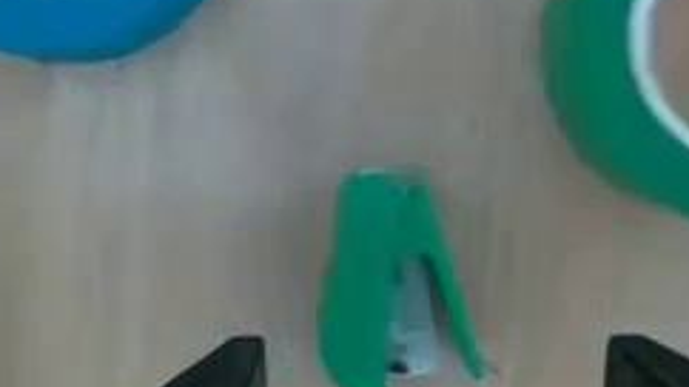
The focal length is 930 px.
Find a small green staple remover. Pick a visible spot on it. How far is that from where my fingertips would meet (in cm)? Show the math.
Where the fingertips would meet: at (431, 366), depth ≈ 11.0 cm
Small green staple remover: at (391, 288), depth ≈ 15.5 cm
Ahead = object depth - fingertip depth = 15.5 - 11.0 = 4.5 cm
Right of the fingertips ≈ -0.3 cm
Down from the fingertips ≈ -0.5 cm
Total distance = sqrt(ahead^2 + right^2 + down^2) = sqrt(4.5^2 + (-0.3)^2 + (-0.5)^2) = 4.5 cm
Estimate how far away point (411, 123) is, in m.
0.169
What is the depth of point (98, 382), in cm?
17.3
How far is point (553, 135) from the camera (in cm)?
16.9
